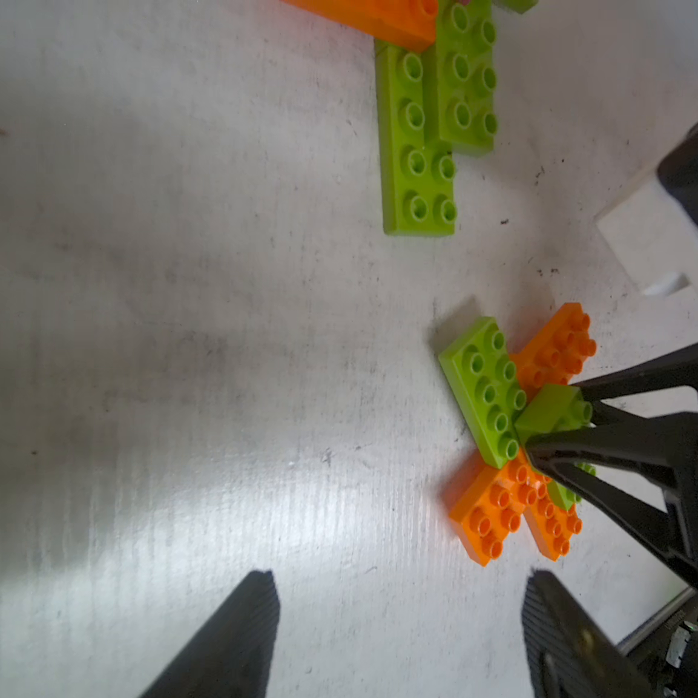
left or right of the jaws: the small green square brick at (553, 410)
right
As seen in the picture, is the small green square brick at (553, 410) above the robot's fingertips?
yes
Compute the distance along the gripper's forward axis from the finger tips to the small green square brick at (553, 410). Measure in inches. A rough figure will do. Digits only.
4
